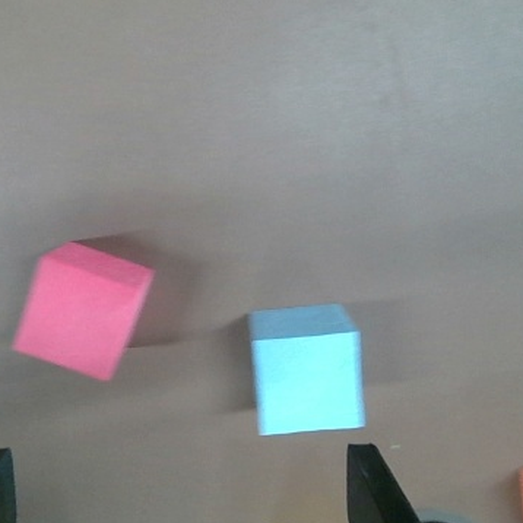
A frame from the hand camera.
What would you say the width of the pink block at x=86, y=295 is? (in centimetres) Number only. 6.3
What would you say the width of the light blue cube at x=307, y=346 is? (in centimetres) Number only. 6.1
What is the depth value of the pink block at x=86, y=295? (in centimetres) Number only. 32.4
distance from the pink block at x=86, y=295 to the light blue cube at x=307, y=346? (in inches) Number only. 5.1
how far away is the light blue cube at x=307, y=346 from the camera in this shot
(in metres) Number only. 0.327
